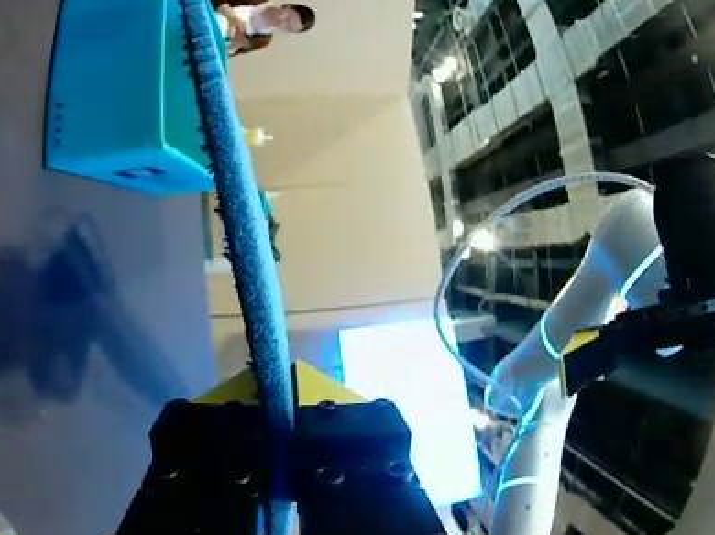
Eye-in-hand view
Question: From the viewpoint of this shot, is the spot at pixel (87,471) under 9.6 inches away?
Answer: nope

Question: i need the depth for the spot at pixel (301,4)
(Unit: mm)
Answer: The camera is 1906 millimeters from the spot at pixel (301,4).

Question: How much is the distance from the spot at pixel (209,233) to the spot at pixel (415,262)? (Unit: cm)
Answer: approx 130.7 centimeters

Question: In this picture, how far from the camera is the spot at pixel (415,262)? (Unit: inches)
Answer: Maybe 96.6 inches.

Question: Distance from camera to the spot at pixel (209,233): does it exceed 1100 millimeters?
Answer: yep

